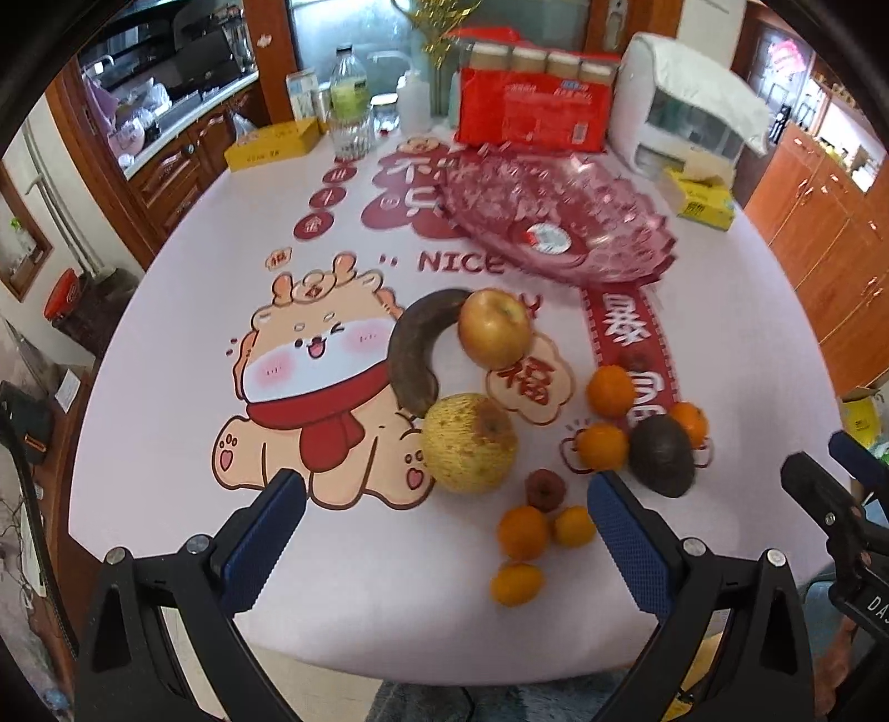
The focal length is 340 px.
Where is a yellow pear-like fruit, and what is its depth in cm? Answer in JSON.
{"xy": [468, 442], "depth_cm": 20.8}
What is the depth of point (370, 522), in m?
0.239
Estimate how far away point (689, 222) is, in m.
0.427
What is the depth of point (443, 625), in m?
0.202
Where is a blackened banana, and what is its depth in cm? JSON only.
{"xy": [414, 350], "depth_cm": 27.5}
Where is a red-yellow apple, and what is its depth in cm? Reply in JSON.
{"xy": [494, 329], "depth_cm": 25.3}
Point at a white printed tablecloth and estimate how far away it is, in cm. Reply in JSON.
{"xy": [166, 345], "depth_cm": 31.3}
